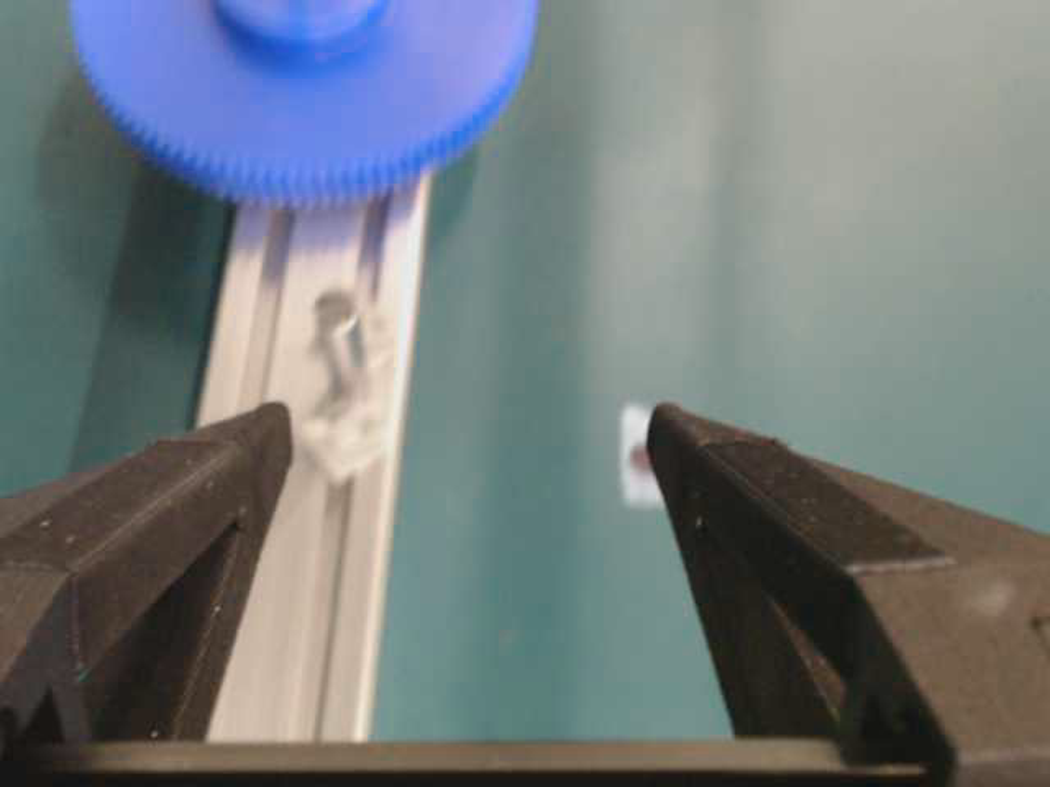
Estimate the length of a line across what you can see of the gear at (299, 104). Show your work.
Physical size ≈ 13.2 cm
Edge pixels: (102, 104), (506, 104)
Size in the image = 506 - 102 = 404 px
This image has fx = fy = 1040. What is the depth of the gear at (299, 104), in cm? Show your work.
Depth = focal length * physical size / size in the image = 1040 * 13.2 / 404 = 34.0 cm
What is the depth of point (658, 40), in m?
0.431
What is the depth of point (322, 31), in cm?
33.0
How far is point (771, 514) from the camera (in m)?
0.111
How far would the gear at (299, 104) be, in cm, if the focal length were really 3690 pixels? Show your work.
Depth = focal length * physical size / size in the image = 3690 * 13.2 / 404 = 120.6 cm
